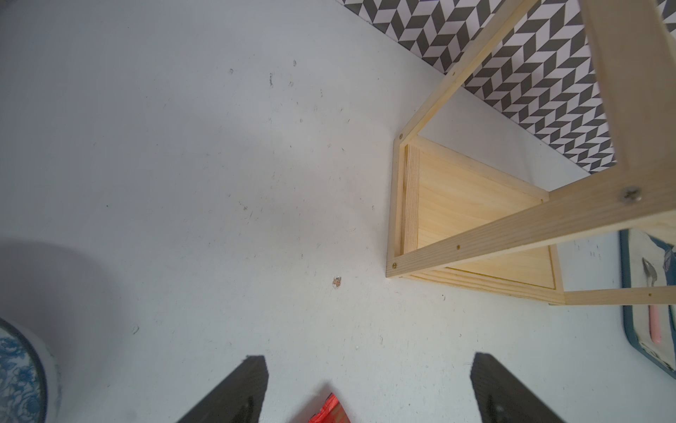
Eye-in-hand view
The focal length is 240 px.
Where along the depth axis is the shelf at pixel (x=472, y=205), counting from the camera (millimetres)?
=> 347 millimetres
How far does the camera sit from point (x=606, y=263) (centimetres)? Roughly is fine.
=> 48 centimetres
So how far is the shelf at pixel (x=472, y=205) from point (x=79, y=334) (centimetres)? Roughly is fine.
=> 42 centimetres
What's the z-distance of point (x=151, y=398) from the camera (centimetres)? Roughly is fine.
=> 18 centimetres
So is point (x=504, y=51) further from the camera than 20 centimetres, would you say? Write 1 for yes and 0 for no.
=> 1
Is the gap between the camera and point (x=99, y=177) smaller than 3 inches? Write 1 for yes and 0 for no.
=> 0
